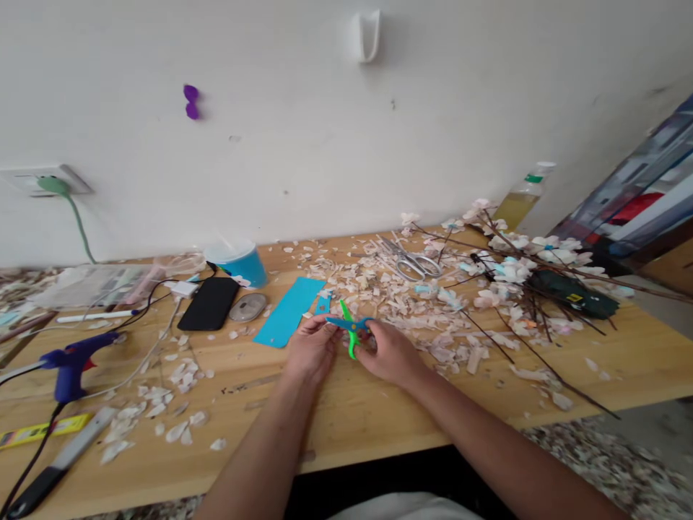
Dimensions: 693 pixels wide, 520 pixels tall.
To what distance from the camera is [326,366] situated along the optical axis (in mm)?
355

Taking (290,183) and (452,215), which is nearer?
(290,183)

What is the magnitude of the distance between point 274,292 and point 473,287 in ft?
1.462

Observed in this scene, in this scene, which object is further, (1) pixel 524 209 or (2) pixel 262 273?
(1) pixel 524 209

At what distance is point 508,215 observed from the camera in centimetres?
61.8

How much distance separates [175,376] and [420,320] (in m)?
0.446

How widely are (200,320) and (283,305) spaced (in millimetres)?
163

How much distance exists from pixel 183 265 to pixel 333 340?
0.462 m

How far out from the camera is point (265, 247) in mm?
662

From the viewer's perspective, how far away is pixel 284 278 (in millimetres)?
557

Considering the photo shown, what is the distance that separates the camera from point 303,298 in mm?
504

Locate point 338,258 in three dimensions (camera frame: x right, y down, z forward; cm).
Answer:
(-2.1, -0.5, 60.6)

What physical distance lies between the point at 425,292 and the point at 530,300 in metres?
0.198

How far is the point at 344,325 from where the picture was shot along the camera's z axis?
0.359m

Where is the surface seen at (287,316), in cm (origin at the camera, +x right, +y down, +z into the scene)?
(-12.1, 15.2, 46.6)

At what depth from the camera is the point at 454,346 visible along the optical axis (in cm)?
40.4

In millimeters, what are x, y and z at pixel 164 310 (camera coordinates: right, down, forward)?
(-395, 144, 490)

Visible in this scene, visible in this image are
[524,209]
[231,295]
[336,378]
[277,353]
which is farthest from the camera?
[524,209]

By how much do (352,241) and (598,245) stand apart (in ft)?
6.478

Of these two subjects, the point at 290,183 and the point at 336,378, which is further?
the point at 290,183

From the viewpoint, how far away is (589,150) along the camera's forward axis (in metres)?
0.617

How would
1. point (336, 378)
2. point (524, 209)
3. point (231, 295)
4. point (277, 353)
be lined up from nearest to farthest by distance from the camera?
point (336, 378), point (277, 353), point (231, 295), point (524, 209)

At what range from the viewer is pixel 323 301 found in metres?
0.494
